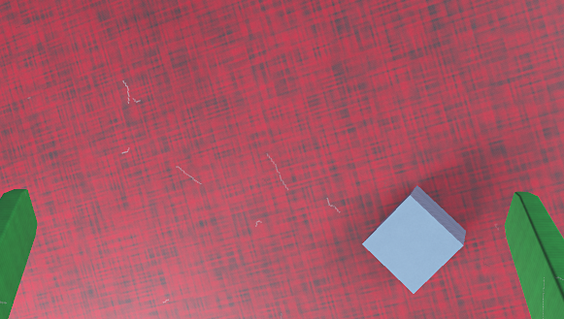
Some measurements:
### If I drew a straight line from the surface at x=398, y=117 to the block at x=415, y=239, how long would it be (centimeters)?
6.1

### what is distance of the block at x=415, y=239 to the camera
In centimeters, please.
30.5

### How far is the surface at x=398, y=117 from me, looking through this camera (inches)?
13.1

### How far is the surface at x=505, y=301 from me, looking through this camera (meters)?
0.327

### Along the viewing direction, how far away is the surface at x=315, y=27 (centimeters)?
33.9

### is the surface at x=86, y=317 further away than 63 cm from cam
Nope.

